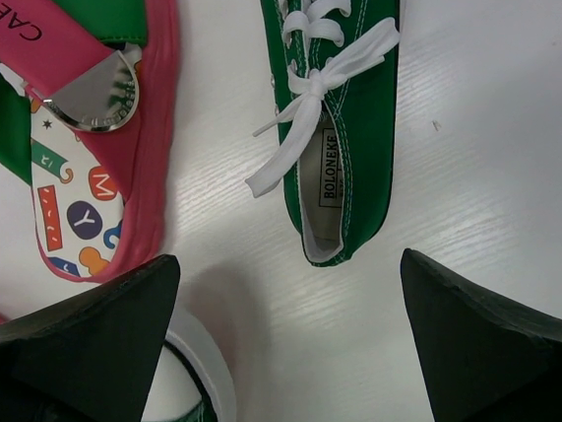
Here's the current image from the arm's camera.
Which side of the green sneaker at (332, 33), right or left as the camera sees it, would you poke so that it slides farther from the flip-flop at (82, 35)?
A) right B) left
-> B
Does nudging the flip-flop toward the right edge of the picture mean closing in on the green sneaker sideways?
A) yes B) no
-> A
